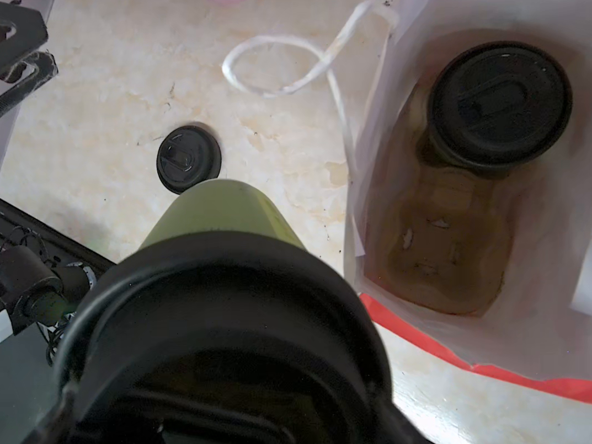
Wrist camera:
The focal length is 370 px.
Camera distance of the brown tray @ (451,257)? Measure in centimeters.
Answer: 40.2
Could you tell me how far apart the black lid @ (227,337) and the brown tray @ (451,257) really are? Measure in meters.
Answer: 0.363
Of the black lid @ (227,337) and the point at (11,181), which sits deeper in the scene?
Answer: point at (11,181)
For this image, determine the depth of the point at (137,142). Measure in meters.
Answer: 0.510
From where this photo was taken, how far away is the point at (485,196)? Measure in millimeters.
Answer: 390
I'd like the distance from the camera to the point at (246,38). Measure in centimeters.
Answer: 48.2
